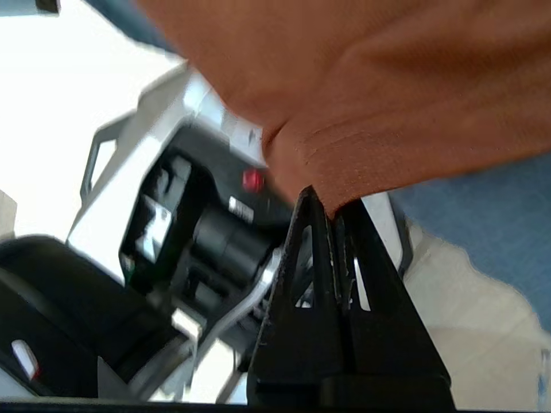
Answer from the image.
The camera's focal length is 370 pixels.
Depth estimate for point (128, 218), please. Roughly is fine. 0.62 meters
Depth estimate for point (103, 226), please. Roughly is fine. 0.64 meters
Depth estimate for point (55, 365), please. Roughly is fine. 0.25 meters
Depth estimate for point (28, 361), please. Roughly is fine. 0.24 meters
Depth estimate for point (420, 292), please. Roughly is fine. 0.72 meters
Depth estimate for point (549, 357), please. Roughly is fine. 0.65 meters
